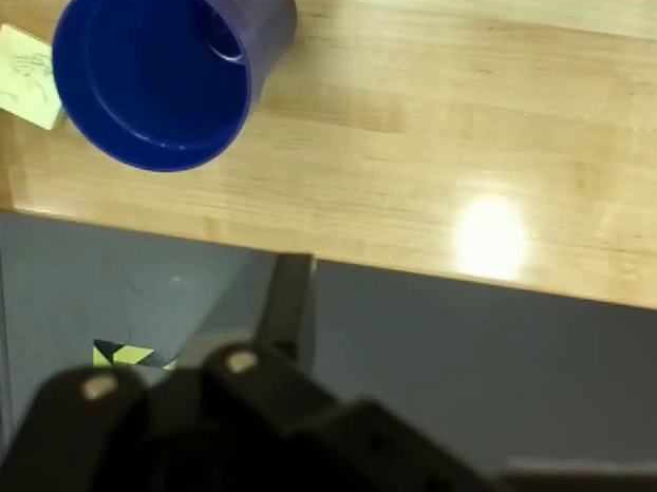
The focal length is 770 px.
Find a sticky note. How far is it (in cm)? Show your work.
Pixel: (15, 90)
Edges: (11, 112), (43, 43)
Size in pixels = √((43 − 11)² + (112 − 43)²) = 76 px
Physical size ≈ 4.9 cm
Distance = focal length × physical size / size in pixels = 770 × 4.9 / 76 = 49.6 cm
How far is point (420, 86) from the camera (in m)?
0.48
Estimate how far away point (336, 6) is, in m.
0.46
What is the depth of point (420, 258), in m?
0.52
